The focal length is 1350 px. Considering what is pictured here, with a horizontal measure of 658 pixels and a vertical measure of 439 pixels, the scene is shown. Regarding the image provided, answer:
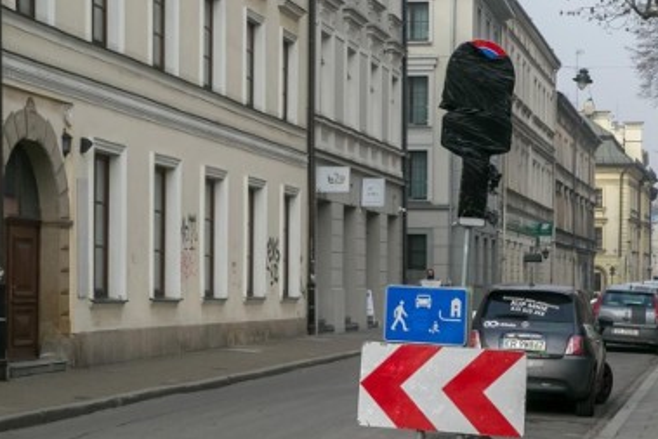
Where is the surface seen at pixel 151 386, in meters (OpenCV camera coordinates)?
(-2.42, 2.28, 18.53)

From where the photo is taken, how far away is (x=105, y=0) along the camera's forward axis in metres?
22.9

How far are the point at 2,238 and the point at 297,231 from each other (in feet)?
47.4

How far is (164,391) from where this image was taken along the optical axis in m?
18.1

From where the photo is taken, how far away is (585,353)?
624 inches

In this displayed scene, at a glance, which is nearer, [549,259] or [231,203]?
[231,203]

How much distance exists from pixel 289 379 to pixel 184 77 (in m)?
6.98

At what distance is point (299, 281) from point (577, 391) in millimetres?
17500

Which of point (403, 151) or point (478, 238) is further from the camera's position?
point (478, 238)

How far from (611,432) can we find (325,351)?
14262mm

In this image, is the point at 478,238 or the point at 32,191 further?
the point at 478,238

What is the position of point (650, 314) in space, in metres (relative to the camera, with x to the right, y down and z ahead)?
(6.96, 2.07, 29.07)

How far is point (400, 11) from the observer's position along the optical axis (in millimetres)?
42961

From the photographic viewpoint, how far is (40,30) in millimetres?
20357

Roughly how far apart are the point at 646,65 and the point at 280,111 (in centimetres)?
1031

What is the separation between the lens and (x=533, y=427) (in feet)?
48.8

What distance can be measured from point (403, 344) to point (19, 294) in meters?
11.9

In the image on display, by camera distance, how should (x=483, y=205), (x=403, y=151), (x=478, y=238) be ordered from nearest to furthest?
(x=483, y=205) < (x=403, y=151) < (x=478, y=238)

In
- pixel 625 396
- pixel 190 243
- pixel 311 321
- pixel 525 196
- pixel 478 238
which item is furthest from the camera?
pixel 525 196

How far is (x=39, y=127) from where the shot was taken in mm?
20254

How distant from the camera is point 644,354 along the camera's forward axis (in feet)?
96.9

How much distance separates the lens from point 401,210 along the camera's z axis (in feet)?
139

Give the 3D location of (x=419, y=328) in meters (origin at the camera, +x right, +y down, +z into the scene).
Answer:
(0.66, 0.81, 9.94)
